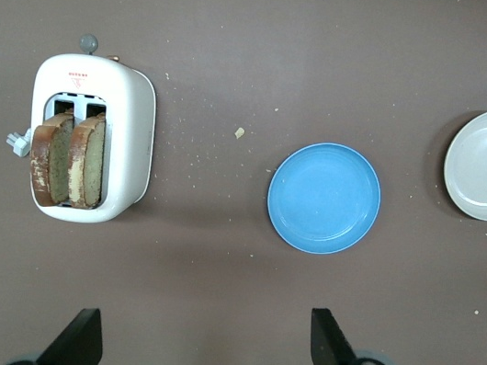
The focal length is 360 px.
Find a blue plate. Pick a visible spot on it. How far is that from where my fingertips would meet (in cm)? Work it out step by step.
Where the fingertips would meet: pixel (207, 316), depth ≈ 16.4 cm
Blue plate: pixel (325, 198), depth ≈ 63.8 cm
Ahead = object depth − fingertip depth = 63.8 − 16.4 = 47.4 cm
Right of the fingertips ≈ 18.2 cm
Down from the fingertips ≈ -3.2 cm
Distance = √(ahead² + right² + down²) = √(47.4² + 18.2² + (-3.2)²) = 50.9 cm
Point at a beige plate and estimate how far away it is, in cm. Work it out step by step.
Location: (486, 165)
Opposite edges: (481, 114), (481, 220)
Size in the image = 220 − 114 = 106 px
Actual size ≈ 18.8 cm
Distance from the camera = focal length × actual size ÷ size in the image = 360 × 18.8 ÷ 106 = 63.8 cm
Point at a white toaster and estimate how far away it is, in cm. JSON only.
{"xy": [121, 141], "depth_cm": 46.4}
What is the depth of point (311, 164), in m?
0.63
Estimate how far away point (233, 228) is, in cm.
65.0
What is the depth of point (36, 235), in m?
0.65
